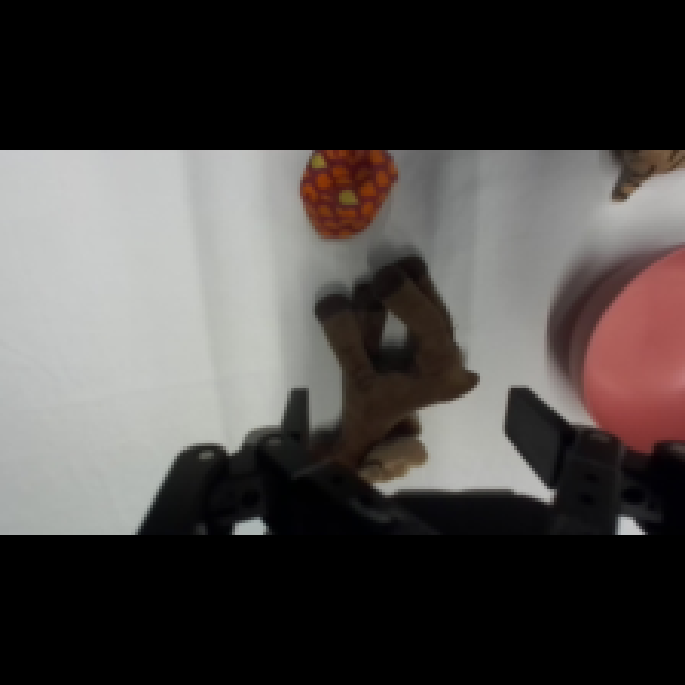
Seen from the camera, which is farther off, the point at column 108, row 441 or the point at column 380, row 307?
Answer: The point at column 108, row 441.
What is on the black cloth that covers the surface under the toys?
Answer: The surface under the toys is white, not black, and it has a brown stuffed animal and other objects on it.
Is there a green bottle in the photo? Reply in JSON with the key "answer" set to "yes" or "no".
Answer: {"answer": "no"}
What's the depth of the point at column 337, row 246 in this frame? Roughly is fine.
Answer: Approx. 317 mm.
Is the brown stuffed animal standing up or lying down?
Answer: The brown stuffed animal is lying down.
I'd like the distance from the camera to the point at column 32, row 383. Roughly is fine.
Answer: Approx. 373 mm.
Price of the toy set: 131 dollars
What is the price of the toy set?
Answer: 131 dollars
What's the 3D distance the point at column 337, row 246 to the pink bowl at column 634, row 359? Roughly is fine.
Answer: Approx. 280 mm.
